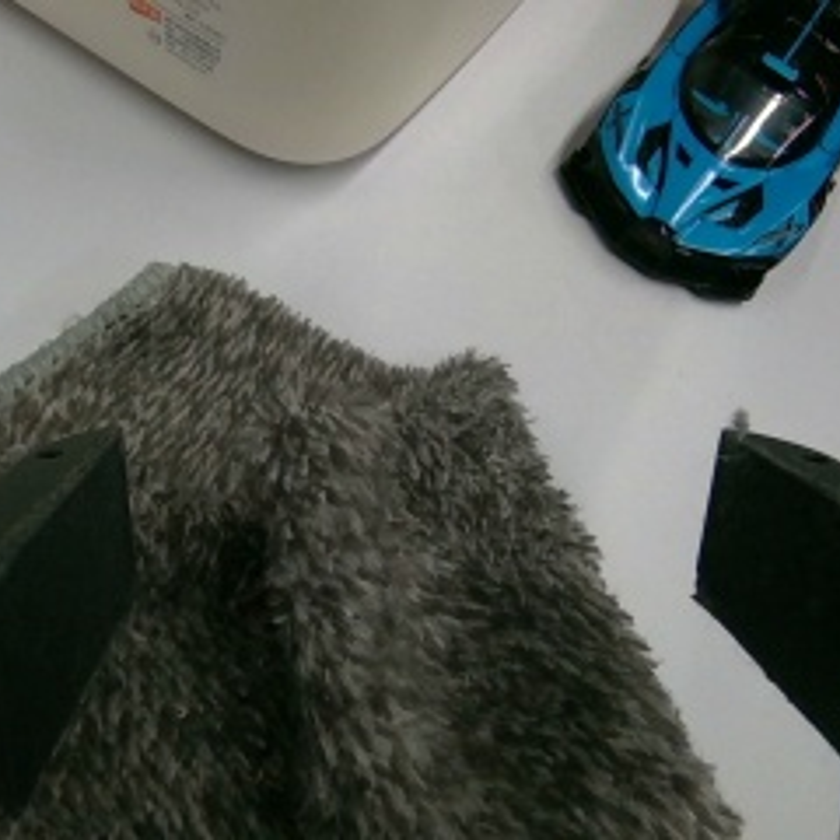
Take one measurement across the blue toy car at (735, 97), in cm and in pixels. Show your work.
Actual size ≈ 6.1 cm
Edge pixels: (667, 45), (831, 170)
Size in the image = √((831 − 667)² + (170 − 45)²) = 206 px
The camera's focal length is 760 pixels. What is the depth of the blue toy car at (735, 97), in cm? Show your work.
Distance from the camera = focal length × actual size ÷ size in the image = 760 × 6.1 ÷ 206 = 22.5 cm
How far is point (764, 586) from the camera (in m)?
0.085
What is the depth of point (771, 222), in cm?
20.9
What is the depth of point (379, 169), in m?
0.216
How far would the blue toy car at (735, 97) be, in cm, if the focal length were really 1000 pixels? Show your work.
Distance from the camera = focal length × actual size ÷ size in the image = 1000 × 6.1 ÷ 206 = 29.6 cm
